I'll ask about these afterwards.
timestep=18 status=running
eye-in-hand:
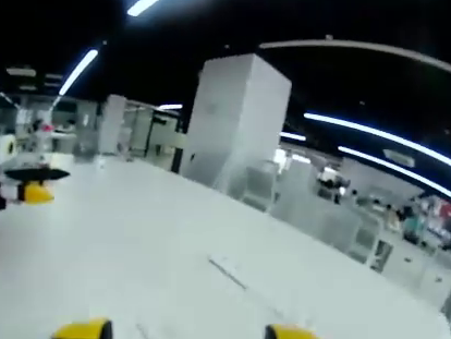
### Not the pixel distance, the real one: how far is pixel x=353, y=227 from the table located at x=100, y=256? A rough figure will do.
About 1064 millimetres.

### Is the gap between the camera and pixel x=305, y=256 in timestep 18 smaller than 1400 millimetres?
Yes.

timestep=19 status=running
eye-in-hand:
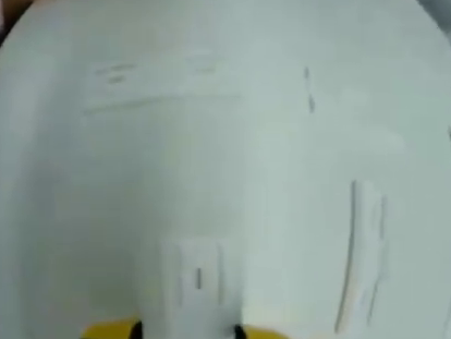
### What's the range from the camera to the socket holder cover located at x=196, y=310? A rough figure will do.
About 111 millimetres.

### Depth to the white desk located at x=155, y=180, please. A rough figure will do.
About 126 millimetres.

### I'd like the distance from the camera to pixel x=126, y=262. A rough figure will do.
About 113 millimetres.

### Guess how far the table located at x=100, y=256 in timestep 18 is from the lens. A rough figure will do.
About 352 millimetres.

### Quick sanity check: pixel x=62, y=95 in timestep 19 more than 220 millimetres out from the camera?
No.

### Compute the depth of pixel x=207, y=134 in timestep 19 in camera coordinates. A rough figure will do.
About 137 millimetres.

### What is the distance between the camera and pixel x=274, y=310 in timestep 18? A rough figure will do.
About 335 millimetres.

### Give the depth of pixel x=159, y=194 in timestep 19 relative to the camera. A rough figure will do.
About 125 millimetres.

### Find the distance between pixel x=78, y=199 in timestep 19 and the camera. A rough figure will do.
About 117 millimetres.

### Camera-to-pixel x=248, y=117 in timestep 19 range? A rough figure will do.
About 143 millimetres.

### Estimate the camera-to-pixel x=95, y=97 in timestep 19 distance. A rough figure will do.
About 135 millimetres.

